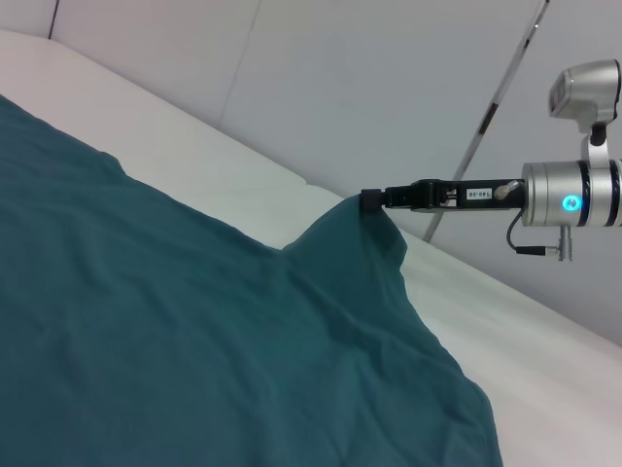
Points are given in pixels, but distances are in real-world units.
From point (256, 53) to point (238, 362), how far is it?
65.6cm

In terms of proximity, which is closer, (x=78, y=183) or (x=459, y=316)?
(x=78, y=183)

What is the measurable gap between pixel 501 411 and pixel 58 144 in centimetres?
46.7

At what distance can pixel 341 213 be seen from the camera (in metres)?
0.55

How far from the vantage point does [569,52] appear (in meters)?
0.72

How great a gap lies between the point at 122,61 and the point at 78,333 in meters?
0.81

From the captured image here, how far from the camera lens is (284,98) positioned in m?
0.91

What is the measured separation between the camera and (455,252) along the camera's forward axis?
2.686ft

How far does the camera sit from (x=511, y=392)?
0.49m

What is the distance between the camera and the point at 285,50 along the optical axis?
2.928 feet

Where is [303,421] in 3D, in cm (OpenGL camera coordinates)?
(0.0, -10.6, -34.2)

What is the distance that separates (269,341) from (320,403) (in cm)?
6.4

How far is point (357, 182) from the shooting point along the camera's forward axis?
87.0cm

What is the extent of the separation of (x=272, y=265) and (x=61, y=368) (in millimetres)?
233

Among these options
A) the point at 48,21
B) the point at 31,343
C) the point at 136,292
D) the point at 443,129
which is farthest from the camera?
the point at 48,21

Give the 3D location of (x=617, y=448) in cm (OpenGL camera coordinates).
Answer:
(24.7, -16.6, -47.1)

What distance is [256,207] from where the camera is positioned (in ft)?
2.21

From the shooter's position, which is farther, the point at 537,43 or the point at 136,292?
the point at 537,43

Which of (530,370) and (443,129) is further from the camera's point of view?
(443,129)

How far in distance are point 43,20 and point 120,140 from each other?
1.679ft

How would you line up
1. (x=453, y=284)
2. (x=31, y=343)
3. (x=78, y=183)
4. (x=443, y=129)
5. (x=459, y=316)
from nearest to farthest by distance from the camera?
(x=31, y=343)
(x=78, y=183)
(x=459, y=316)
(x=453, y=284)
(x=443, y=129)

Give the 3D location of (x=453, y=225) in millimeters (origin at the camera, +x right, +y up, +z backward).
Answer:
(205, 17, -816)

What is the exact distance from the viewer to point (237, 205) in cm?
65.5
